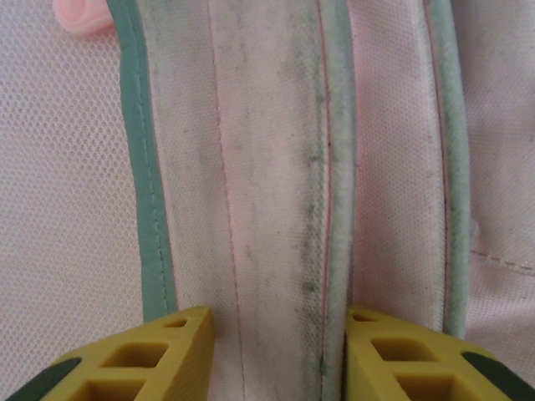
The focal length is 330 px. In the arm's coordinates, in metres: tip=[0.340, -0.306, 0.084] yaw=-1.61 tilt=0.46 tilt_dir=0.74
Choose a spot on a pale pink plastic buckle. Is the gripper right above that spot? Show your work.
Pale pink plastic buckle: pixel (82, 17)
Spot straight below the gripper: (266, 317)
Error right in the picture ≈ -0.052 m
Error up in the picture ≈ 0.085 m
Picture right, in the arm's axes = (cos(yaw), sin(yaw)) = (cos(-1.61), sin(-1.61)) = (-0.039, -0.999)
Picture up, in the arm's axes = (-sin(yaw), cos(yaw)) = (0.999, -0.039)
Move = error right × picture right + error up × picture up = -0.052 × (-0.039, -0.999) + 0.085 × (0.999, -0.039) = (0.087, 0.049) m
New position = tip + move = (0.340, -0.306) + (0.087, 0.049) = (0.427, -0.257) m
Distance to move = √(0.087² + 0.049²) = 0.100 m
Lined up (within 0.02 m)? 0.100 ≥ 0.02, so no
